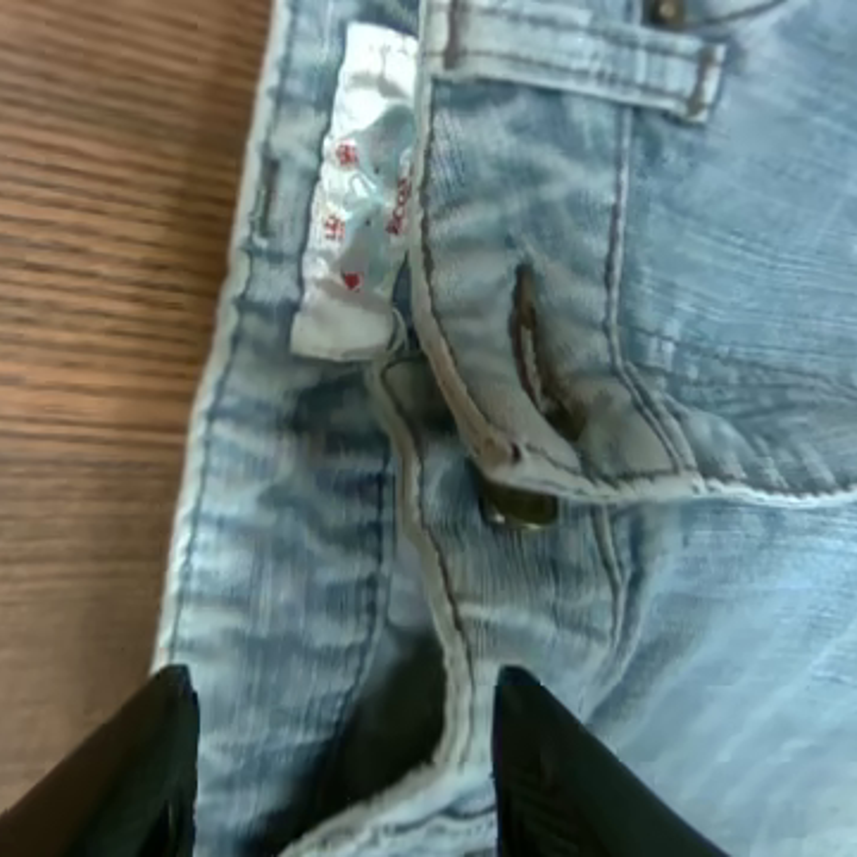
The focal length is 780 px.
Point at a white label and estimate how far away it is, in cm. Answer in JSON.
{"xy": [365, 203], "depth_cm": 11.7}
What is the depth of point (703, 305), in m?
0.144
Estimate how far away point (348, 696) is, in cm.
13.8
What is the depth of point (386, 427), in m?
0.126
